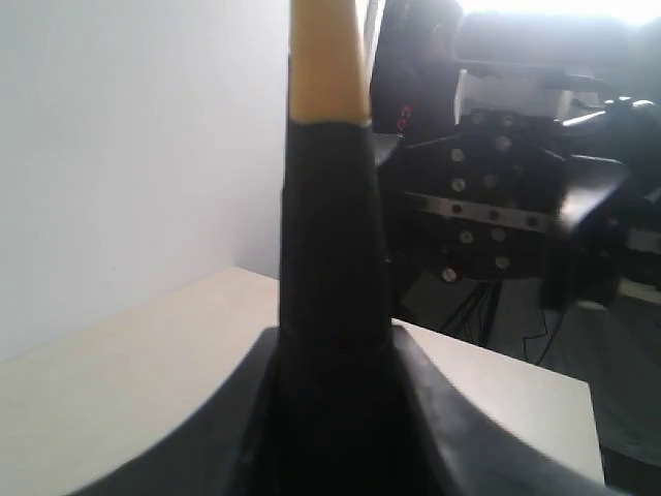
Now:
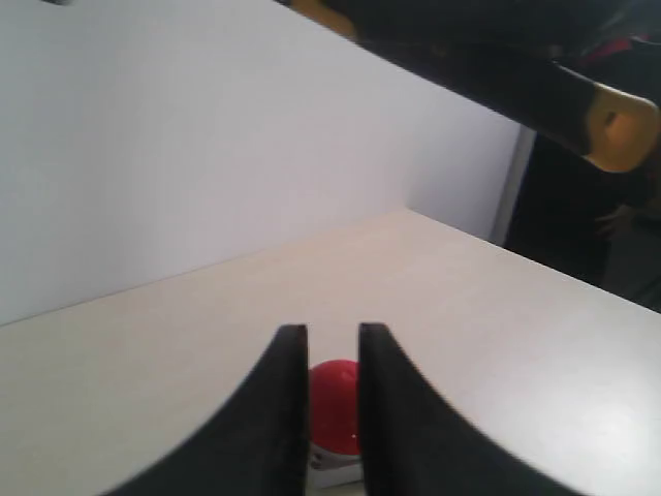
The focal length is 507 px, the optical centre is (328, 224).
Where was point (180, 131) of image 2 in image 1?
out of view
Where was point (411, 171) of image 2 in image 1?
[231, 231]
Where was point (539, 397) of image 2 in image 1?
hidden
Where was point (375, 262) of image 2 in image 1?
[198, 332]
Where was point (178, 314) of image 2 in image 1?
out of view
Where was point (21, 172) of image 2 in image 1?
out of view
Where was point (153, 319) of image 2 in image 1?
out of view
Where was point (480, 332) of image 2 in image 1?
hidden
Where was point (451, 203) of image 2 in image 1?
[277, 257]
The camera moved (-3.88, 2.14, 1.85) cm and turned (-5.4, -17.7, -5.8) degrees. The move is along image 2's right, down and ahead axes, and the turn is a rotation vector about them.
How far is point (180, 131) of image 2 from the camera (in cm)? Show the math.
Match in image 1: out of view, so can't triangulate
Estimated depth ≈ 61.3 cm
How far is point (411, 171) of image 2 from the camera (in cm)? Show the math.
Match in image 1: (231, 231)
Lens distortion: small
With the camera's turn undone = (231, 231) rotated by (5.4, 17.7, 5.8) degrees = (391, 181)
Shift in x = 391 - 411 = -20 px
Pixels from centre = 391 - 328 = 63 px
Depth = (focal length × move right - pixels from centre × move ahead) / shift = (507 × (-3.88) - 63 × 1.85) / (-20) = (-1967.16 - 116.55) / (-20) = -2083.71 / (-20) = 104.2 cm
